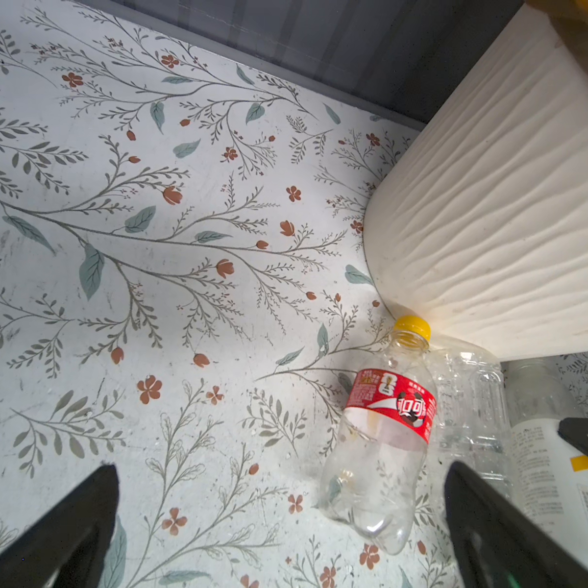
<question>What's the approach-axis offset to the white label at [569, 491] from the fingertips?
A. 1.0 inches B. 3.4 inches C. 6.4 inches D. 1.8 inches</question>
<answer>B</answer>
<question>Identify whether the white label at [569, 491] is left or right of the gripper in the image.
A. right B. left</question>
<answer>A</answer>
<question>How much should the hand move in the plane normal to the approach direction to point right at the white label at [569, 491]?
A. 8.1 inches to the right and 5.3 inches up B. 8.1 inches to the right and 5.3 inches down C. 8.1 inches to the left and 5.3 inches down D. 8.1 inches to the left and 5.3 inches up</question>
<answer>B</answer>
